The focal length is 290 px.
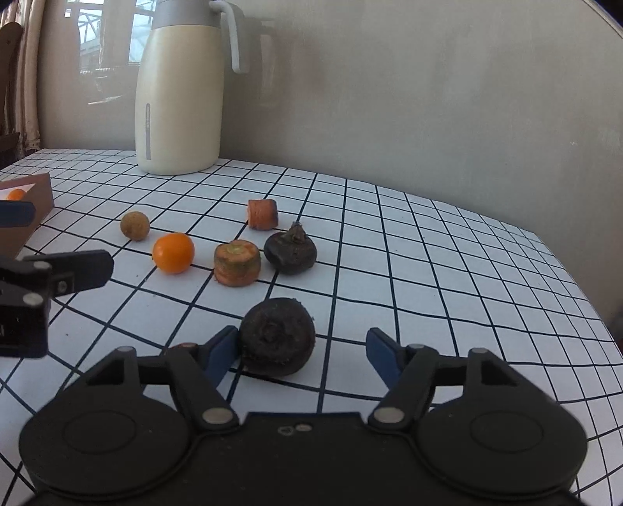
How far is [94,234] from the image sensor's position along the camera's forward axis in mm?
231

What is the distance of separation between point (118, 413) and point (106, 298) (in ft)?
0.525

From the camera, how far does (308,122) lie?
42.6cm

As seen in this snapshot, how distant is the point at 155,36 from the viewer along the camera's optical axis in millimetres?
258

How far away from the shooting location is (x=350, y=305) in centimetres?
20.9

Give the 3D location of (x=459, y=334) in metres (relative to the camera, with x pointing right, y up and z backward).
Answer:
(0.119, -0.054, -0.197)

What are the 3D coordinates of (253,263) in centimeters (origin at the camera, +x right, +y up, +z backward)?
(-3.6, 0.1, -20.3)

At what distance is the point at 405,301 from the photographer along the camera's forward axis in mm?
222

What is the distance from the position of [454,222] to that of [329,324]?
0.293 meters

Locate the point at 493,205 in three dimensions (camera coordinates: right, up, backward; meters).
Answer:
(0.343, 0.107, -0.439)

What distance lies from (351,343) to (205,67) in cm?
36.7

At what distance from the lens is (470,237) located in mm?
345

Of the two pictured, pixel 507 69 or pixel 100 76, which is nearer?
pixel 507 69

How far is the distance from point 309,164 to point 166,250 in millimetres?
329

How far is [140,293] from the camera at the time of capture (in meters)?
0.184

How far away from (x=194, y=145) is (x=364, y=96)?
26.4 centimetres

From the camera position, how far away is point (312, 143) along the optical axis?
444mm

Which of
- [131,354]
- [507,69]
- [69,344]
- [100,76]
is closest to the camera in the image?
[131,354]

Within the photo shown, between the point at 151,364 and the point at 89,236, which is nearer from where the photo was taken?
the point at 151,364

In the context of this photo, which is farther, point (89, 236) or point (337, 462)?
point (89, 236)

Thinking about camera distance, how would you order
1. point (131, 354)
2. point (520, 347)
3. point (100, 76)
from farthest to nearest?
point (100, 76), point (520, 347), point (131, 354)

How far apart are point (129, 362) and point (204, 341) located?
9.3 cm

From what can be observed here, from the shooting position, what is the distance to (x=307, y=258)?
224 mm
